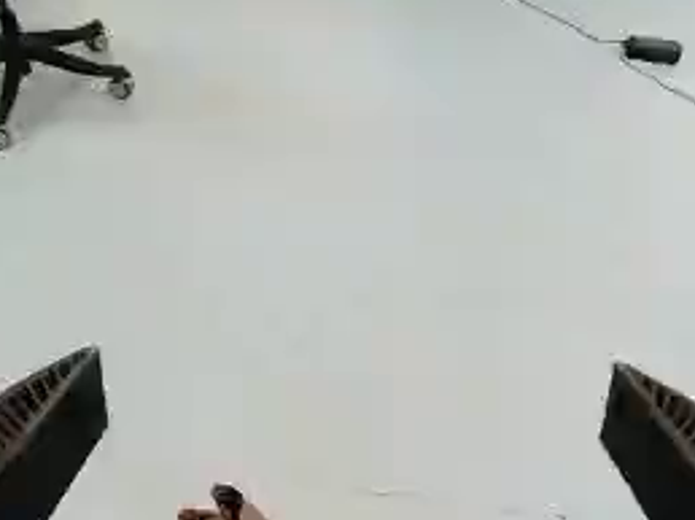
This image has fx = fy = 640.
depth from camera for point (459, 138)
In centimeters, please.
about 181.5 centimeters
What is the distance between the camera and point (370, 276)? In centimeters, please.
about 139.8 centimeters
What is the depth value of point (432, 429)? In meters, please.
about 1.130 meters
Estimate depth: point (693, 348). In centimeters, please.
about 127.2 centimeters
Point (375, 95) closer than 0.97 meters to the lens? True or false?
false
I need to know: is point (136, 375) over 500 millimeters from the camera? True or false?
true
